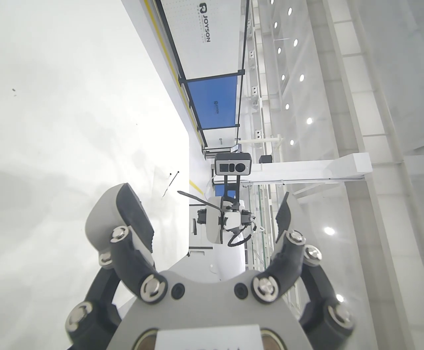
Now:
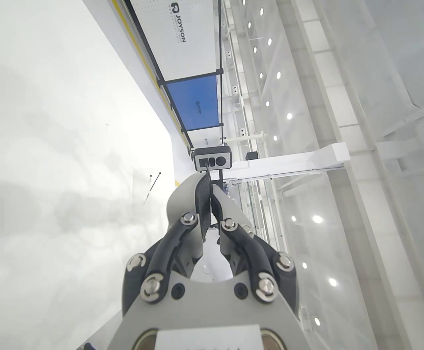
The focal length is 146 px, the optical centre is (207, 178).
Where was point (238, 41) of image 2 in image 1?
[262, 41]
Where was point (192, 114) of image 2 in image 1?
[210, 113]
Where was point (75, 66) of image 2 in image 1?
[116, 70]
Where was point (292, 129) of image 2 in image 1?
[311, 135]
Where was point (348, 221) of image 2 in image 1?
[363, 237]
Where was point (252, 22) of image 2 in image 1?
[279, 22]
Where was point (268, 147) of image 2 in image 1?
[283, 151]
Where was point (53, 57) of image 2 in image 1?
[100, 64]
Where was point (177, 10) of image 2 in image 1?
[204, 10]
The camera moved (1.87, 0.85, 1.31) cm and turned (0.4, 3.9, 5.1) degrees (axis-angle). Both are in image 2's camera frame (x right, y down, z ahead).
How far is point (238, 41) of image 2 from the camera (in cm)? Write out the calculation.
Match in image 1: (262, 41)
Lens distortion: small
With the camera's turn undone = (262, 41) rotated by (-0.4, -3.9, -5.1) degrees = (239, 42)
Shift in x = 239 - 238 = 1 px, too small to triangulate
Depth ~ 461.8 cm
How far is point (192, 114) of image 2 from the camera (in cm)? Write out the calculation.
Match in image 1: (210, 113)
Lens distortion: small
With the camera's turn undone = (210, 113) rotated by (-0.4, -3.9, -5.1) degrees = (194, 115)
Shift in x = 194 - 192 = 2 px, too small to triangulate
Depth ~ 227.0 cm
